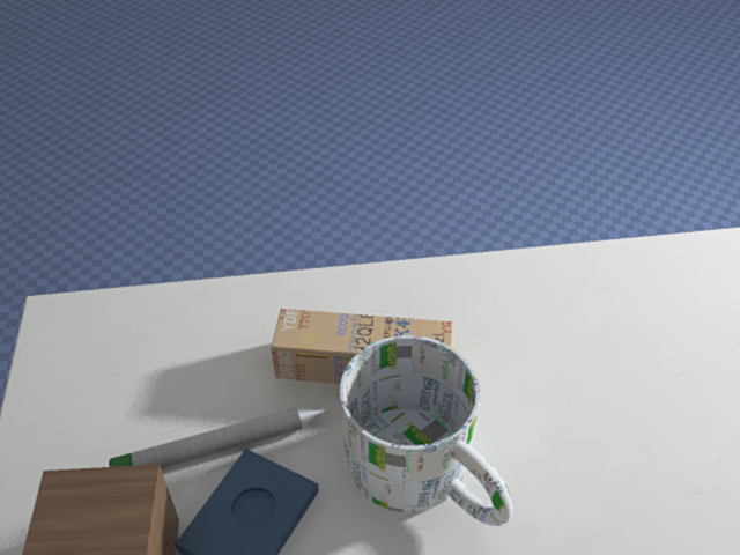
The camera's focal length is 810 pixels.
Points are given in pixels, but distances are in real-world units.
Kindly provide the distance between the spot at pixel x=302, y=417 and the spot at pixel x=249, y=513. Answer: 6.5 cm
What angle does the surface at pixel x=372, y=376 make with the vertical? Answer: 1°
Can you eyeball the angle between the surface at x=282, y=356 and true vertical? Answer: 0°
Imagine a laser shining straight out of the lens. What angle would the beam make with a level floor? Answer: 46°
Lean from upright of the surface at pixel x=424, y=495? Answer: 3°
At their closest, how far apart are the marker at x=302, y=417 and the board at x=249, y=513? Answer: 0.5 cm
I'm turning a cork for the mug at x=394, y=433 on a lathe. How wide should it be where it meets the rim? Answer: 7.0 cm
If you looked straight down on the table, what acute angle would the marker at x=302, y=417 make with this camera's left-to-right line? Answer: 18°
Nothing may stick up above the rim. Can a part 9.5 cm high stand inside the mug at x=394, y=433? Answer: no
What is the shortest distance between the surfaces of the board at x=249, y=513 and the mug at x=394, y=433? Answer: 2.0 cm
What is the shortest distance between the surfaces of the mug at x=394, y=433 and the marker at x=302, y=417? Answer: 2.0 cm
